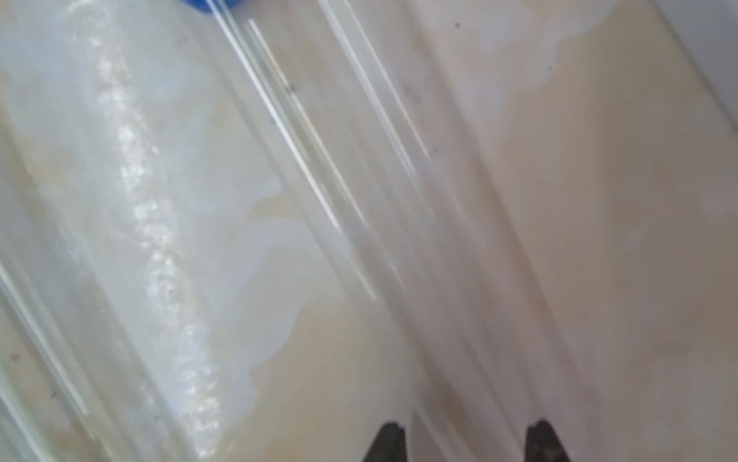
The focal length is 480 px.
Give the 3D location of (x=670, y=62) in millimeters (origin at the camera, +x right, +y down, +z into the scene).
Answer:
(64, -33, 89)

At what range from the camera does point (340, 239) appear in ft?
0.34

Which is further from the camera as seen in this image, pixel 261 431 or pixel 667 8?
pixel 261 431

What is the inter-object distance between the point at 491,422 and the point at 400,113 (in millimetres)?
68

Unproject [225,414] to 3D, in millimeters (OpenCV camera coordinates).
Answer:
(-28, 35, 113)

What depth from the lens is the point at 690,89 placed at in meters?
0.09

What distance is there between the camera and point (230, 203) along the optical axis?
0.10 meters

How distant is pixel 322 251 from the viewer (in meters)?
0.10

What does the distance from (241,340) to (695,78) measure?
10.9 cm

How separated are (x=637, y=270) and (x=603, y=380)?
0.03m

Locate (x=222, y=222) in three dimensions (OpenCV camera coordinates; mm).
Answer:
(-27, -2, 103)

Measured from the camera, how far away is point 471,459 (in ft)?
0.37

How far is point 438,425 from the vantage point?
112 millimetres

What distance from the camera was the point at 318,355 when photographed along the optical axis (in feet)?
0.36

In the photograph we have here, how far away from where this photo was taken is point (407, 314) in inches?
4.16

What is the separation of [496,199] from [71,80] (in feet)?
0.27

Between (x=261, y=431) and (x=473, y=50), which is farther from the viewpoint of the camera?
(x=261, y=431)

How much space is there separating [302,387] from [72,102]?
6.7 cm

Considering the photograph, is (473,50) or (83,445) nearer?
(473,50)

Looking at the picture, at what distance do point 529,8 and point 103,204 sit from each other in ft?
0.29

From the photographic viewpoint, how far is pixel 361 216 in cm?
10.1
